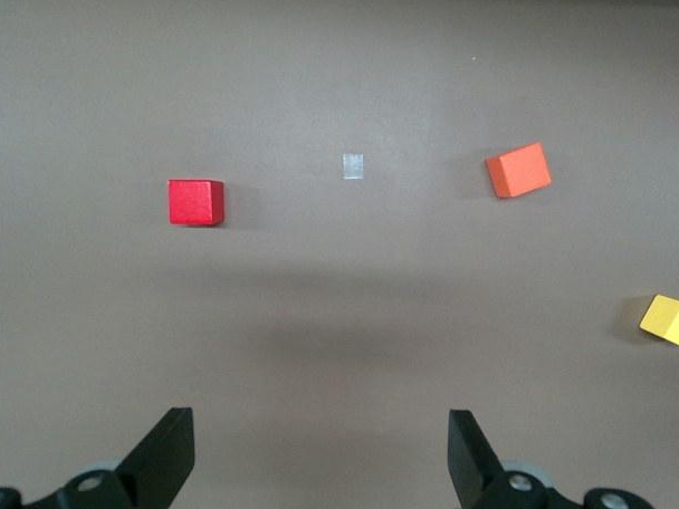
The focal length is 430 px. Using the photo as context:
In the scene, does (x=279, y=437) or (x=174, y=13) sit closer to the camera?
(x=174, y=13)

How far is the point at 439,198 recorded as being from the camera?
539mm

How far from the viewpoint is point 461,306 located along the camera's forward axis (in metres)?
0.557

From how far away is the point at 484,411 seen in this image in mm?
577

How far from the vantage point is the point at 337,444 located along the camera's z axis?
0.584 metres

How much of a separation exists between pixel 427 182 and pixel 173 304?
1.169 feet

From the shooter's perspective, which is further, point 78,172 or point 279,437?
point 279,437

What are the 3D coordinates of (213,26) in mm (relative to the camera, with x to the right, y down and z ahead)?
(-148, -269, 511)

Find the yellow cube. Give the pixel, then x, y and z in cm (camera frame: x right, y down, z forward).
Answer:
[672,324], at (40.2, 8.4, 50.7)

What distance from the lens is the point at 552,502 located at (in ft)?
0.323

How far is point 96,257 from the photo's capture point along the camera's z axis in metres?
0.549

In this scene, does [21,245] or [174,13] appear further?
[21,245]

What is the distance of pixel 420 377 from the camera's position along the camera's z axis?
571 mm

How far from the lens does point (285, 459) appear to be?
0.587m

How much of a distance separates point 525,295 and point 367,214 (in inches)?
9.08

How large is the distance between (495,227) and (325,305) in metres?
0.238

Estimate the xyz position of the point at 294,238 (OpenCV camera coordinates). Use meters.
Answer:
(-0.056, -0.020, 0.546)

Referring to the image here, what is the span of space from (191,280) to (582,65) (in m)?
0.552
